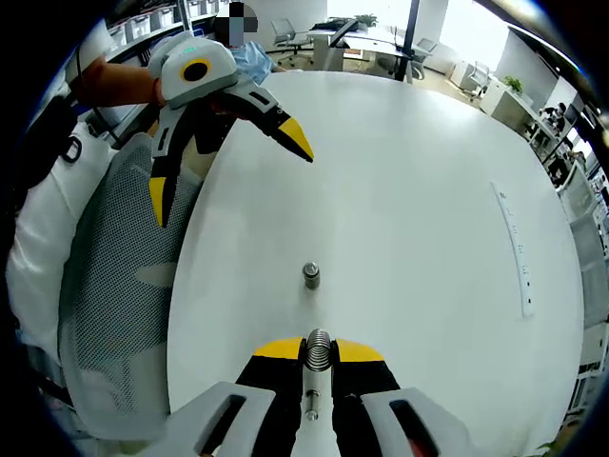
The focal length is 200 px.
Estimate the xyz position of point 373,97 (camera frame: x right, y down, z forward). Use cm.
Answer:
(15.5, -37.4, 40.0)

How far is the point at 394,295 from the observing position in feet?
0.72

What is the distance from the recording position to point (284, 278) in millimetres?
231

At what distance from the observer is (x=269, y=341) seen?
0.20m

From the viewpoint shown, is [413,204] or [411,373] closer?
[411,373]

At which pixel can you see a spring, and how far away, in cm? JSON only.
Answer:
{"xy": [319, 349], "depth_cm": 10.2}

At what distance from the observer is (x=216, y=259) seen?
0.786 ft

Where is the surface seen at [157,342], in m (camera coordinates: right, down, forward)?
(-0.226, 0.143, 0.203)

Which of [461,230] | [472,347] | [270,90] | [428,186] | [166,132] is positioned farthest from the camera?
[270,90]

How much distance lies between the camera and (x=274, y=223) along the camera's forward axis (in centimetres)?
25.8

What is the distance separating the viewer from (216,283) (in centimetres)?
22.7

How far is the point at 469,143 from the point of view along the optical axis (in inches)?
13.75

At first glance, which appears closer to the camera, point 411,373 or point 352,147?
point 411,373

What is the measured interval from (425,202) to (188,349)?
1.286 feet

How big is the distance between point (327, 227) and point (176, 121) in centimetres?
21.8

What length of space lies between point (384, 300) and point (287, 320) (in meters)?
0.11

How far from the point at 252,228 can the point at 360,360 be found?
0.21m

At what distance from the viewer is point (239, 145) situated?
0.32m
